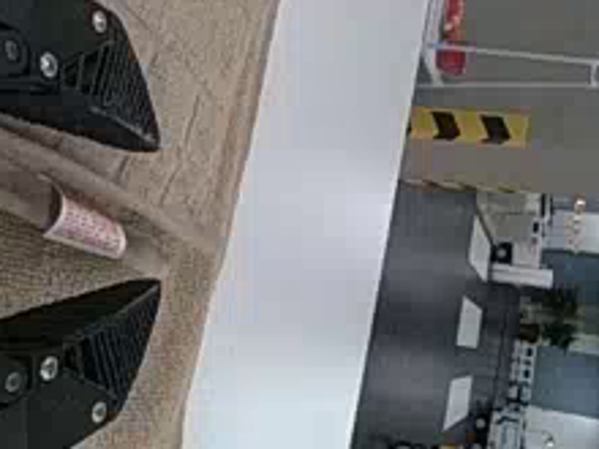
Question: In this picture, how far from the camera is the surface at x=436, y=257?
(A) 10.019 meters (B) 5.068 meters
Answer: B

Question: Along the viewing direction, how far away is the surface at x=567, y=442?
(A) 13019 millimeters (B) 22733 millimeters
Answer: A

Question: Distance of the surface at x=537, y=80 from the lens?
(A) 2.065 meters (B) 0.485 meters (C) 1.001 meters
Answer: A

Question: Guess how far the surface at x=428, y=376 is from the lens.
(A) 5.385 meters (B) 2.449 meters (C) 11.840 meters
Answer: A

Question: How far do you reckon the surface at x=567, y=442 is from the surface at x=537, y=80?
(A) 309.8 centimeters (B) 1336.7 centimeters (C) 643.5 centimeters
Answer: B

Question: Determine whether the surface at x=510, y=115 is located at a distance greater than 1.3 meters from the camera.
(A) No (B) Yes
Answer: B

